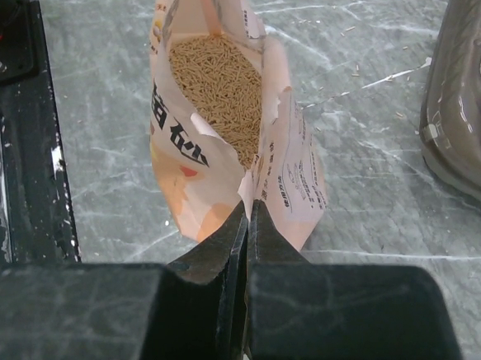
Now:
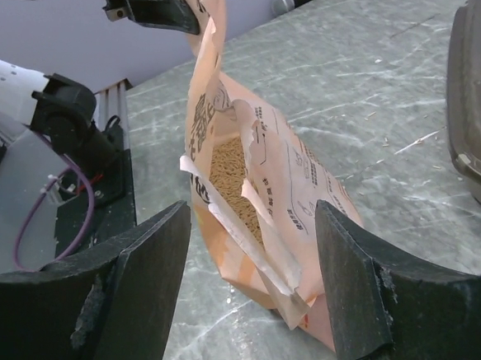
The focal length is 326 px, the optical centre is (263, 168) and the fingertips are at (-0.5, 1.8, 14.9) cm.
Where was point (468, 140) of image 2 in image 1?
[443, 110]
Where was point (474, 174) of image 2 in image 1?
[435, 148]
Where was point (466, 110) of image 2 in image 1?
[453, 74]
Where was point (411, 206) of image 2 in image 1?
[363, 153]
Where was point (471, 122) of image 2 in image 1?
[454, 93]
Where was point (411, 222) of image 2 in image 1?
[359, 171]
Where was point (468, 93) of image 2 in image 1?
[463, 53]
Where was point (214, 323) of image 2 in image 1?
[151, 243]
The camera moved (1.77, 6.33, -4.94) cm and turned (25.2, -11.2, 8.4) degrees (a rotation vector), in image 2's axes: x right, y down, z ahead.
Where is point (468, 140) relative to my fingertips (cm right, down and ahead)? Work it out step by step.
Same point in image 1: (443, 110)
Lens distortion: small
Corrected for the turn = (443, 110) rotated by (-25.2, 11.2, -8.4) degrees = (537, 223)
Parallax in y = 223 - 140 = 83 px
Pixels from centre = 223 - 168 = 55 px
Depth = (focal length × move down - pixels from centre × move ahead) / parallax = (326 × 6.33 - 55 × (-4.94)) / 83 = (2063.58 - (-271.7)) / 83 = 2335.28 / 83 = 28.1 cm
Right of the camera ≈ 17.9 cm
Down from the camera ≈ -2.5 cm
From the fingertips = (right, down, depth) - fingertips = (17.9, -2.5, 28.1) - (-0.5, 1.8, 14.9) = (18.4, -4.3, 13.2) cm
Is that point where the fingertips would close? no
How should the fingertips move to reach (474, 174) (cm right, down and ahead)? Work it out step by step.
Same point in image 1: (435, 148)
Lens distortion: small
Corrected for the turn = (435, 148) rotated by (-25.2, 11.2, -8.4) degrees = (547, 269)
Parallax in y = 269 - 174 = 95 px
Pixels from centre = 269 - 168 = 101 px
Depth = (focal length × move down - pixels from centre × move ahead) / parallax = (326 × 6.33 - 101 × (-4.94)) / 95 = (2063.58 - (-498.94)) / 95 = 2562.52 / 95 = 27.0 cm
Right of the camera ≈ 17.8 cm
Down from the camera ≈ 0.4 cm
From the fingertips = (right, down, depth) - fingertips = (17.8, 0.4, 27.0) - (-0.5, 1.8, 14.9) = (18.3, -1.4, 12.1) cm
Is that point where the fingertips would close? no
